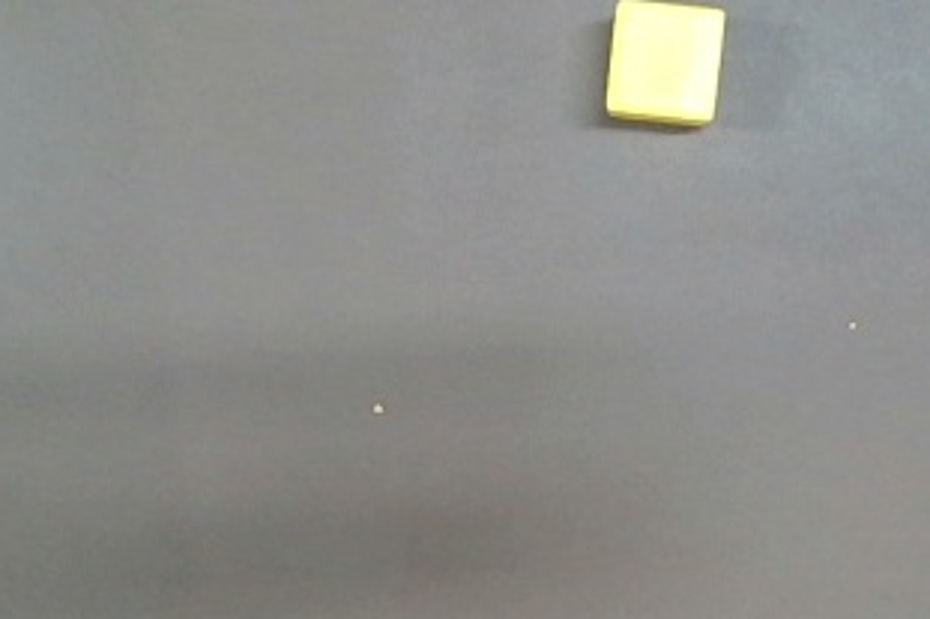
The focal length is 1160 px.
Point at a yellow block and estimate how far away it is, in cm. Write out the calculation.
Location: (662, 82)
Opposite edges: (659, 124), (671, 5)
Size in the image = √((671 - 659)² + (124 - 5)²) = 120 px
True size ≈ 5.3 cm
Distance = focal length · true size / size in the image = 1160 · 5.3 / 120 = 51.2 cm
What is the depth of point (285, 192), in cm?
58.2
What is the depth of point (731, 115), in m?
0.567
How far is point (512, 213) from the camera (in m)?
0.579
